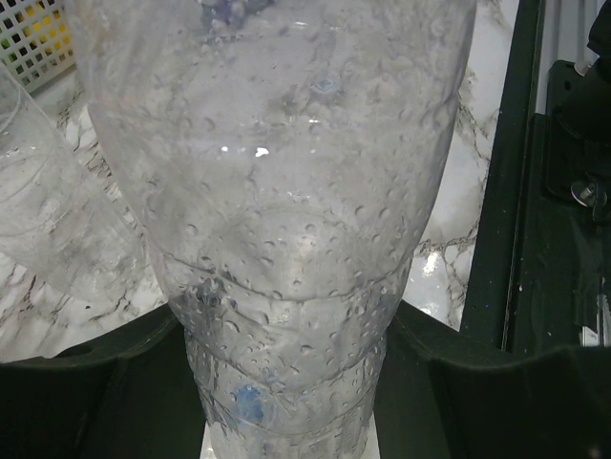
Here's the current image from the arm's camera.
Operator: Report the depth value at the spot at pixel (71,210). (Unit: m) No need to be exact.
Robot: approximately 0.20 m
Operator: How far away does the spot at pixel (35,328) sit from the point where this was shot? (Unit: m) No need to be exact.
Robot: approximately 0.26 m
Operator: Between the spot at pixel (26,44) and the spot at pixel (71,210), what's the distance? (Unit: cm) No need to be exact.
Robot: approximately 23 cm
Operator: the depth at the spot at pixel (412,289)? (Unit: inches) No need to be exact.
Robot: approximately 11 in
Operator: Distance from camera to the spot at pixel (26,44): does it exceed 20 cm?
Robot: yes
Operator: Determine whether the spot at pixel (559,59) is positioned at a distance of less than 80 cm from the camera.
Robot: yes
